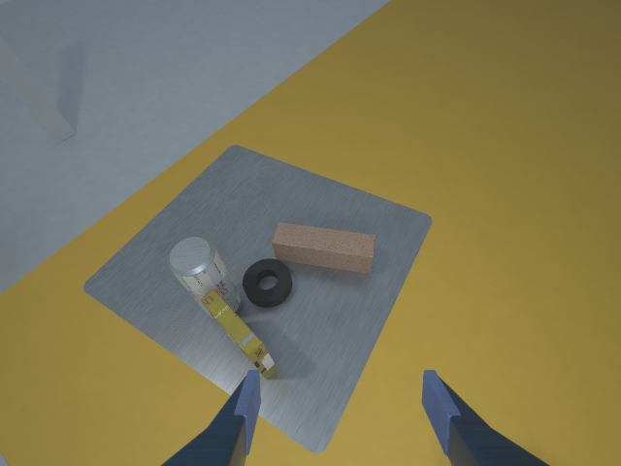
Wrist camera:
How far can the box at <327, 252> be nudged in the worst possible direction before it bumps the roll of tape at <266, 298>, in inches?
0.4
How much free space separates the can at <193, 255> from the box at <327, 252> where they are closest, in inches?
2.9
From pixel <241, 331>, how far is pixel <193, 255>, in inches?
3.9
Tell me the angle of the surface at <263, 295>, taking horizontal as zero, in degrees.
0
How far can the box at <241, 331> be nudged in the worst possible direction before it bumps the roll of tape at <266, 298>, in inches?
1.4
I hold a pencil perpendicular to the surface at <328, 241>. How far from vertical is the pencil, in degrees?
0
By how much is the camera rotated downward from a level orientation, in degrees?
54
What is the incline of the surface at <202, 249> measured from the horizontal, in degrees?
0
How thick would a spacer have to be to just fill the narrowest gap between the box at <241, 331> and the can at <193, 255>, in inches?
0.6
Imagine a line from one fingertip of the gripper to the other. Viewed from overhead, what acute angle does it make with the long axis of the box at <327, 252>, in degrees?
12
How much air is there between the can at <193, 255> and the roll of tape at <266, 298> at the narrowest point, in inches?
0.3
